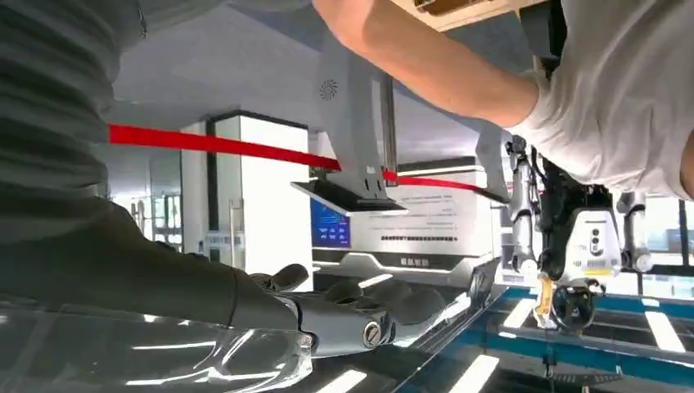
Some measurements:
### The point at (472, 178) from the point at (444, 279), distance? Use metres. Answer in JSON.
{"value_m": 2.3}

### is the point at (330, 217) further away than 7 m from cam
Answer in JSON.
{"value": true}

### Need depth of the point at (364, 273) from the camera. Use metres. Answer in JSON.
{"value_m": 8.6}

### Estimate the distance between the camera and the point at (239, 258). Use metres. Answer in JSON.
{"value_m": 3.3}

